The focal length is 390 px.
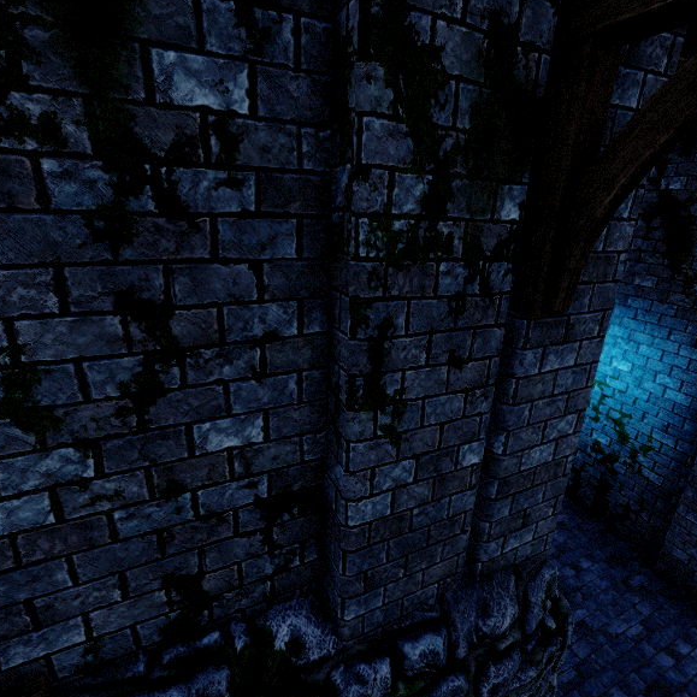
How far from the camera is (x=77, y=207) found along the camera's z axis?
4.67 feet

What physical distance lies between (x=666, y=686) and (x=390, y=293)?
705 centimetres

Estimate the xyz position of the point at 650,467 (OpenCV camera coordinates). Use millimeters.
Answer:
(5349, 2101, 6860)

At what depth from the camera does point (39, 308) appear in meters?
1.48

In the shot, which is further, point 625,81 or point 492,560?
point 492,560

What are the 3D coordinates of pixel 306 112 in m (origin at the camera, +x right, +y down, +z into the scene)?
(-0.18, -1.02, 1.64)

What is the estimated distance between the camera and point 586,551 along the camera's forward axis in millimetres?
7156

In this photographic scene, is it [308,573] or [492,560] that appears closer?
[308,573]

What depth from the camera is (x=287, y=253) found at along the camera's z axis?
180cm

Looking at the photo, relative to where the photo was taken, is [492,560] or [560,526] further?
[560,526]

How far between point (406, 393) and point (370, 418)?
0.23m

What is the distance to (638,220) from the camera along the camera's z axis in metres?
6.51

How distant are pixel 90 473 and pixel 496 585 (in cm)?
285

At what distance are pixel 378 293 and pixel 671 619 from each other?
782 centimetres

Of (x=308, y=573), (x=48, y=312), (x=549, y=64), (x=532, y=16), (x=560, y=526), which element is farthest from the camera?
(x=560, y=526)

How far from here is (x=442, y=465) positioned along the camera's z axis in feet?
7.62

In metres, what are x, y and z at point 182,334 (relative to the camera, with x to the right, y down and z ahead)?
(-0.74, -0.07, 1.73)

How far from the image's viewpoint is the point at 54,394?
160 cm

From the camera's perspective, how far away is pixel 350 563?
2268 millimetres

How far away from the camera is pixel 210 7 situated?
1.38m

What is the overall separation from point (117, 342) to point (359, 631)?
2.29 meters

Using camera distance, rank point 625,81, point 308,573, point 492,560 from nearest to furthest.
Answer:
point 625,81 → point 308,573 → point 492,560

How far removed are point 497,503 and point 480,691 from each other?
1432 millimetres
